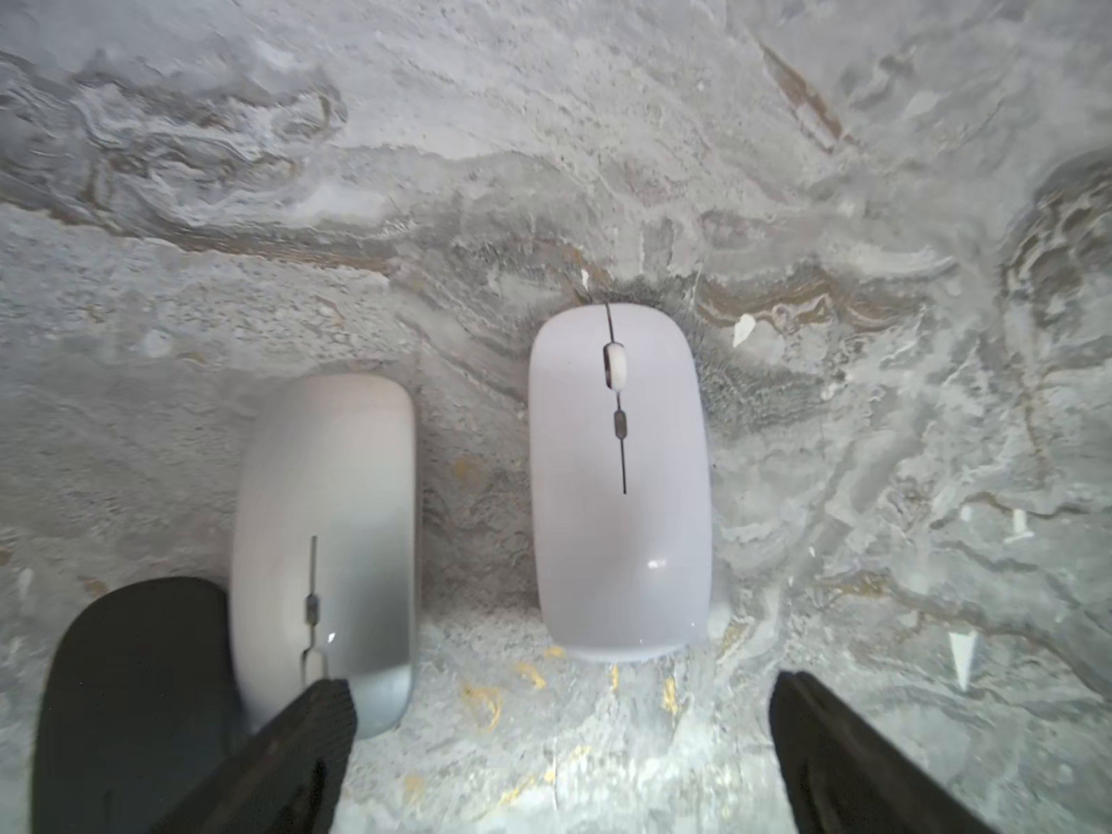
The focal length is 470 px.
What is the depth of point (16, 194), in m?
0.17
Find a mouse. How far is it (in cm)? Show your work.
Position in the image: (622, 488)
Edges: (531, 487), (709, 477)
Size in the image = √((709 - 531)² + (487 - 477)²) = 178 px
True size ≈ 5.5 cm
Distance = focal length · true size / size in the image = 470 · 5.5 / 178 = 14.5 cm
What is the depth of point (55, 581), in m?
0.16
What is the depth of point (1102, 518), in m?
0.17
